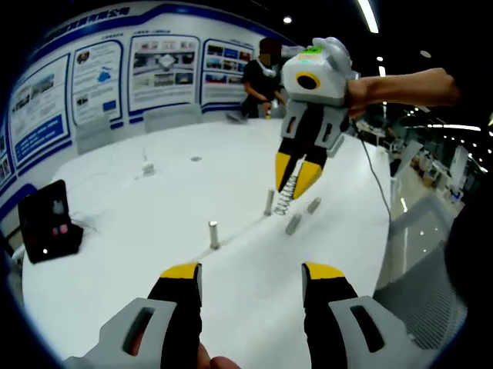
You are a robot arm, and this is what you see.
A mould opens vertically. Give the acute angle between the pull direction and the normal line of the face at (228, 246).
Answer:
0°.
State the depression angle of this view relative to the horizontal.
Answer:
32°.
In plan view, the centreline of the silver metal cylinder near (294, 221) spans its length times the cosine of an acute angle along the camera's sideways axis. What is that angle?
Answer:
55°.
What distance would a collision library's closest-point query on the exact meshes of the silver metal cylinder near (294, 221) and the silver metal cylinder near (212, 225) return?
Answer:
0.123 m.
